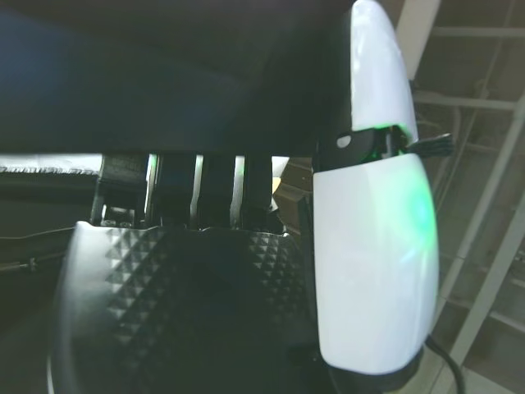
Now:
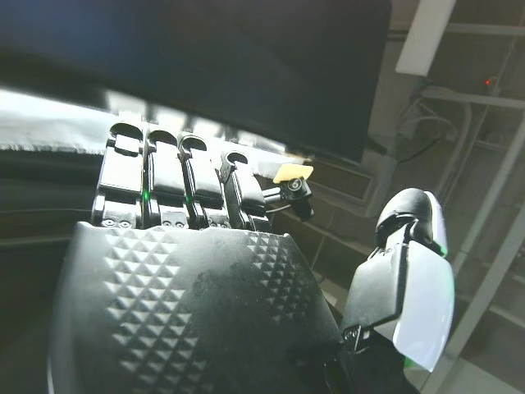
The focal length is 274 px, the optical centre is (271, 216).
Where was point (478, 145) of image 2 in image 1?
[469, 149]
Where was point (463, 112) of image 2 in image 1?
[452, 115]
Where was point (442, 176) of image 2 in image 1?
[434, 181]
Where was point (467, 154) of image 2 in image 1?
[458, 158]
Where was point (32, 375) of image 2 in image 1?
out of view
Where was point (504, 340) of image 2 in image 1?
[507, 346]
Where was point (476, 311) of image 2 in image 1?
[476, 318]
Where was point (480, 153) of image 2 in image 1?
[471, 156]
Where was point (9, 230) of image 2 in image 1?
out of view
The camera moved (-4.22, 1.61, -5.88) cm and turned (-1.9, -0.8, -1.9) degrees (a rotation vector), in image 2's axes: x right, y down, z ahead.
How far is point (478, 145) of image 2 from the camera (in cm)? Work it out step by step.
In image 1: (469, 149)
Lens distortion: too large to triangulate
Depth by eye ≈ 180.3 cm
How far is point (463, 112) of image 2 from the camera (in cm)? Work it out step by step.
In image 1: (452, 115)
Lens distortion: too large to triangulate
Depth by eye ≈ 177.5 cm
